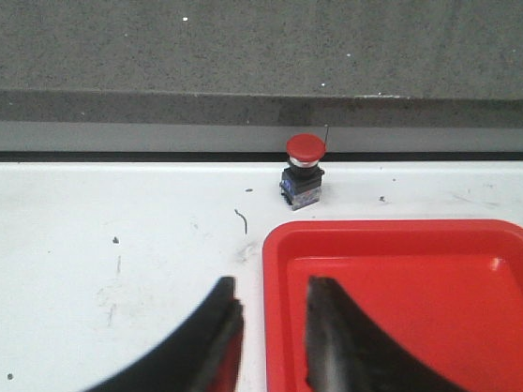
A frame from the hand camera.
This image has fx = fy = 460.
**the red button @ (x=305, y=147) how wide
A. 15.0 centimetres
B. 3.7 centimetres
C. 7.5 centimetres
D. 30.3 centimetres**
B

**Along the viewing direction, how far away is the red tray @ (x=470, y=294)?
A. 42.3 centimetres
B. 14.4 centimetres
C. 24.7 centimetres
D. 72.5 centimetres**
A

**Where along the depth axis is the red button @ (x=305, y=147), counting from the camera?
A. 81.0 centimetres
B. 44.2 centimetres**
B

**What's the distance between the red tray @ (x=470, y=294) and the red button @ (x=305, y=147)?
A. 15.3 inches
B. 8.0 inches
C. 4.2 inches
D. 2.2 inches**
B

